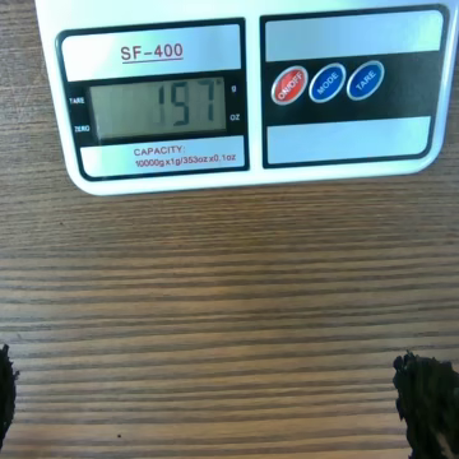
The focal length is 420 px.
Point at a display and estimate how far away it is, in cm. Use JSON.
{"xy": [161, 107], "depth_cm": 15.7}
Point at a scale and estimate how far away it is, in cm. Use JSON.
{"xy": [223, 93], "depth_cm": 15.6}
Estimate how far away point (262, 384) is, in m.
0.213
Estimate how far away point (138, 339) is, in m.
0.205
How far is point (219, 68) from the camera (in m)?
0.152
